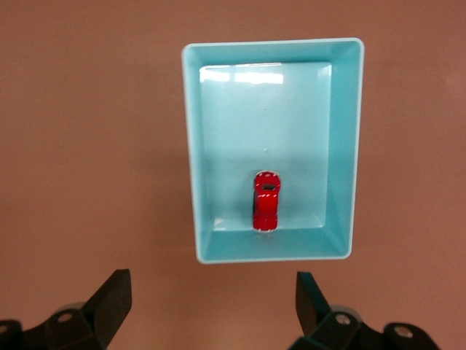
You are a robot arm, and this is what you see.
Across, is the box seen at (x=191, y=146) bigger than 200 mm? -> yes
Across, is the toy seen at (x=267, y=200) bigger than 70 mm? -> no
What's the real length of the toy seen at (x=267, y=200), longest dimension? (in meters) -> 0.106 m
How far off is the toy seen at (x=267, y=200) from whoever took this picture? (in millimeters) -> 465 mm
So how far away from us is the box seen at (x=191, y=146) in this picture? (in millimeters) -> 410 mm
